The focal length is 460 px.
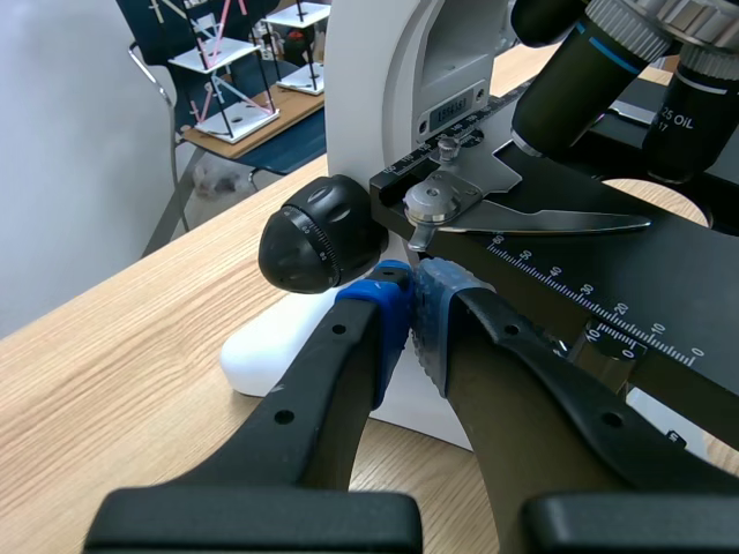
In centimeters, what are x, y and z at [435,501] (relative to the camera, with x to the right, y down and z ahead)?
(3.7, 12.8, 26.7)

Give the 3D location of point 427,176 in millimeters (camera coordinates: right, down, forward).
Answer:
(20, -41, 169)

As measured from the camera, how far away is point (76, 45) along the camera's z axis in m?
1.120

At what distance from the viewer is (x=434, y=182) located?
152 millimetres

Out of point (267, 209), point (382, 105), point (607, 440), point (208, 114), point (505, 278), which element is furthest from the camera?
point (208, 114)

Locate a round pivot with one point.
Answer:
(435, 204)

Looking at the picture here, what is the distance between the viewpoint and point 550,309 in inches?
5.14

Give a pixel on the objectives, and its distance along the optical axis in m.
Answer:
(589, 69), 0.122 m

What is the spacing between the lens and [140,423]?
30.9 cm

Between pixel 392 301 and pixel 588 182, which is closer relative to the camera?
pixel 392 301

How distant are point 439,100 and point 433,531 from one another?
0.747 ft

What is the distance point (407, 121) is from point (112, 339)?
300mm

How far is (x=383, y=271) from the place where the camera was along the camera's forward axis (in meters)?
0.122

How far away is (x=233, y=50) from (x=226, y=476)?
1.145 m

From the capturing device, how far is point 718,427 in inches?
4.30

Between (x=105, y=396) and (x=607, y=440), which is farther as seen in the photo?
(x=105, y=396)

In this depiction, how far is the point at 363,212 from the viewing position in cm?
21.7

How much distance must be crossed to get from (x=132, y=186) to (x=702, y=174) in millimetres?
1432

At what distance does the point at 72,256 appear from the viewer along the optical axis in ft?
3.746
